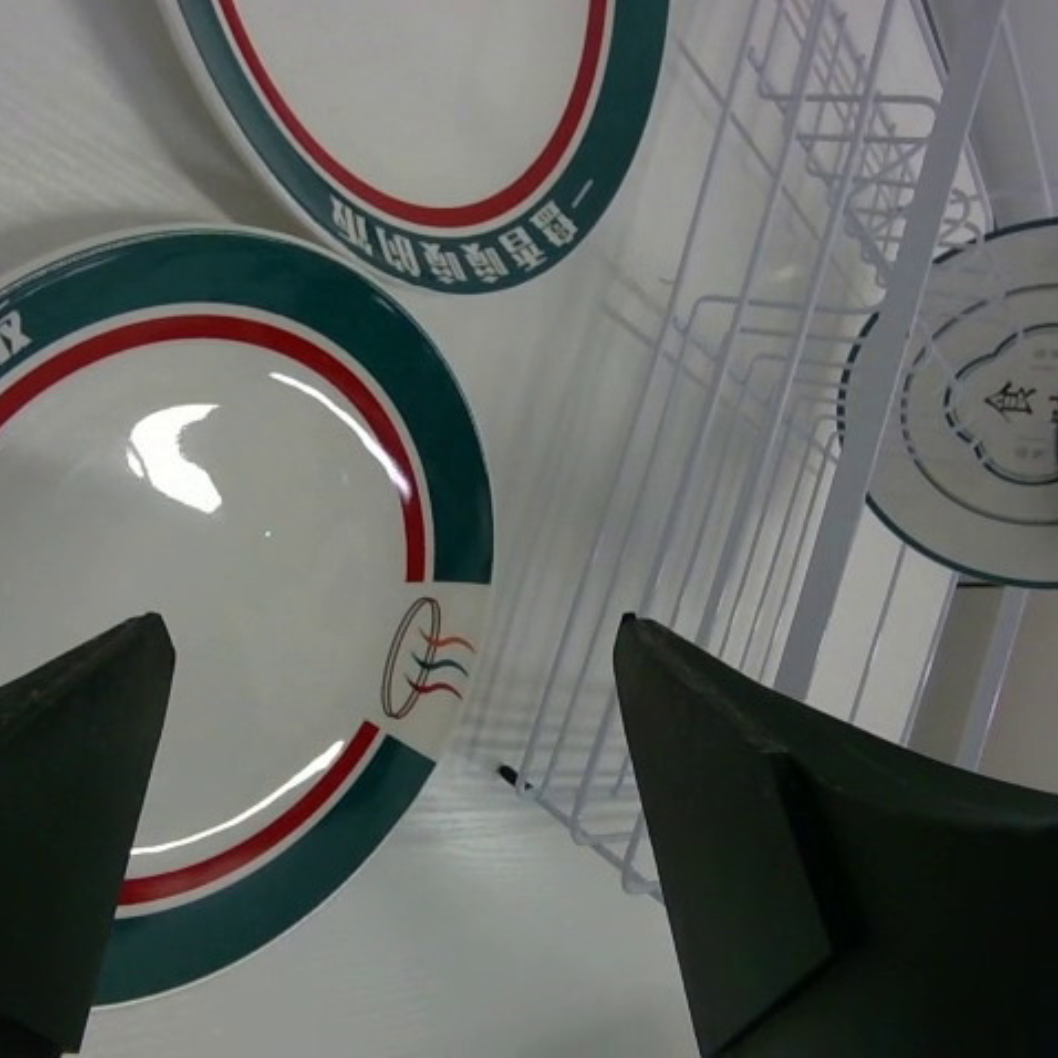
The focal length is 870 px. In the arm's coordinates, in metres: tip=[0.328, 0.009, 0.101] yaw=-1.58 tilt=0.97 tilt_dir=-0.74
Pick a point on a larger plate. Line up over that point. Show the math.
Larger plate: pixel (193, 426)
Where the gripper would land: (129, 548)
Error right in the image: about 0.019 m
Error up in the image: about 0.029 m
Image right, in the arm's axes = (cos(yaw), sin(yaw)) = (cos(-1.58), sin(-1.58)) = (-0.009, -1.000)
Image up, in the arm's axes = (-sin(yaw), cos(yaw)) = (1.000, -0.009)
Move = error right * image right + error up * image up = 0.019 * (-0.009, -1.000) + 0.029 * (1.000, -0.009) = (0.029, -0.019) m
New position = tip + move = (0.328, 0.009) + (0.029, -0.019) = (0.357, -0.010) m
Length of the move = sqrt(0.029^2 + (-0.019)^2) = 0.035 m
Lined up before the move (within 0.02 m)? 0.035 >= 0.02, so no
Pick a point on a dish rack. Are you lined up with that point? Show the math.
Dish rack: pixel (720, 525)
Where the gripper would land: (129, 548)
Error right in the image: about 0.323 m
Error up in the image: about -0.043 m (as if seen from straight overhead; perspective puts the point's pixel above the landing spot)
Image right, in the arm's axes = (cos(yaw), sin(yaw)) = (cos(-1.58), sin(-1.58)) = (-0.009, -1.000)
Image up, in the arm's axes = (-sin(yaw), cos(yaw)) = (1.000, -0.009)
Move = error right * image right + error up * image up = 0.323 * (-0.009, -1.000) + (-0.043) * (1.000, -0.009) = (-0.046, -0.323) m
New position = tip + move = (0.328, 0.009) + (-0.046, -0.323) = (0.282, -0.314) m
Length of the move = sqrt((-0.046)^2 + (-0.323)^2) = 0.326 m
Lined up (within 0.02 m)? 0.326 >= 0.02, so no
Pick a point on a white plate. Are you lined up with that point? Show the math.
White plate: pixel (966, 483)
Where the gripper would land: (129, 548)
Error right in the image: about 0.423 m
Error up in the image: about -0.023 m (as if seen from straight overhead; perspective puts the point's pixel above the landing spot)
Image right, in the arm's axes = (cos(yaw), sin(yaw)) = (cos(-1.58), sin(-1.58)) = (-0.009, -1.000)
Image up, in the arm's axes = (-sin(yaw), cos(yaw)) = (1.000, -0.009)
Move = error right * image right + error up * image up = 0.423 * (-0.009, -1.000) + (-0.023) * (1.000, -0.009) = (-0.027, -0.423) m
New position = tip + move = (0.328, 0.009) + (-0.027, -0.423) = (0.301, -0.414) m
Length of the move = sqrt((-0.027)^2 + (-0.423)^2) = 0.424 m
Lined up (within 0.02 m)? 0.424 >= 0.02, so no
